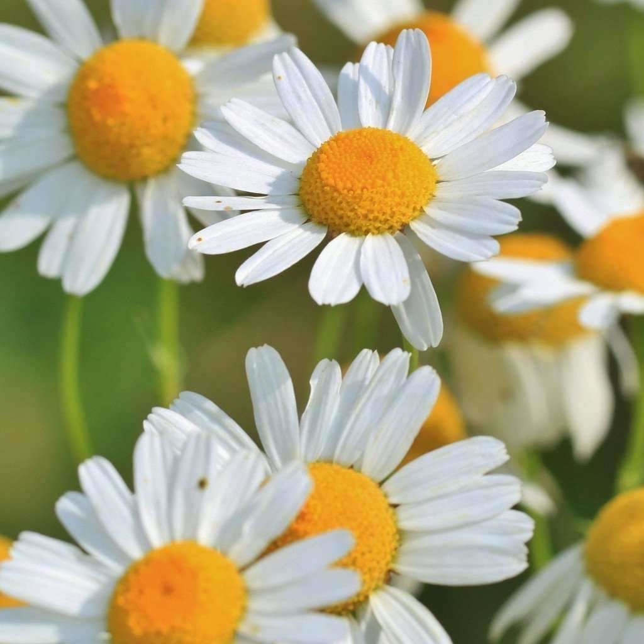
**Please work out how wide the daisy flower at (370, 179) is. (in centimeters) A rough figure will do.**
2 centimeters.

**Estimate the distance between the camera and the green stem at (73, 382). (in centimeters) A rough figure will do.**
13 centimeters.

